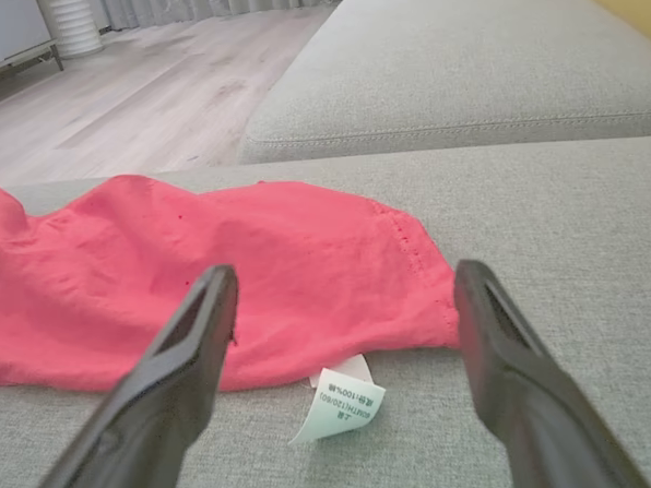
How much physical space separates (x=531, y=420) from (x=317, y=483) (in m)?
0.137

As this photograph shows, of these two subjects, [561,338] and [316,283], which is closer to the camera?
[561,338]

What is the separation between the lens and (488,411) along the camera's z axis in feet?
0.272

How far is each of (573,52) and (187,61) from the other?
90.80 inches

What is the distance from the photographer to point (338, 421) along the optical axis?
0.199 metres

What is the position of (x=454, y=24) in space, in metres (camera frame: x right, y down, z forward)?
(0.194, -0.330, 0.796)

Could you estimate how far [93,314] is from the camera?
0.260 m

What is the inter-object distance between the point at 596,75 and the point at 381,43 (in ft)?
1.021

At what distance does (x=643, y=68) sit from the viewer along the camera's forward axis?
590 mm

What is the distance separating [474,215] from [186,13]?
155.81 inches

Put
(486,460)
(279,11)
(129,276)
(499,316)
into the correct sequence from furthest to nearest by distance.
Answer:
(279,11)
(129,276)
(486,460)
(499,316)

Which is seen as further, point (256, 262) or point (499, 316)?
point (256, 262)

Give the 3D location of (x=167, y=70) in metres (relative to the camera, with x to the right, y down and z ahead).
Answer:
(-0.738, -0.814, 2.515)

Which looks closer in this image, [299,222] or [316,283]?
[316,283]

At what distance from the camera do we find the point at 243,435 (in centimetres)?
21.2

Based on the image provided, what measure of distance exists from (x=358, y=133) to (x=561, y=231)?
1.116 ft

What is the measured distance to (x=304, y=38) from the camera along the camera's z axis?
2654 millimetres

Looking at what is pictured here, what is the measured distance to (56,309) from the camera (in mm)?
267

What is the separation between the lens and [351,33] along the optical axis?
0.881 metres

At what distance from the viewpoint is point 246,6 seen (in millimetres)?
3662

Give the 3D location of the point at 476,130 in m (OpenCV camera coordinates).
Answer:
(0.161, -0.121, 0.568)

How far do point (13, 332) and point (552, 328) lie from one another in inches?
10.30

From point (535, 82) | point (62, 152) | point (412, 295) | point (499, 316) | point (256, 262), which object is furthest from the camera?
point (62, 152)
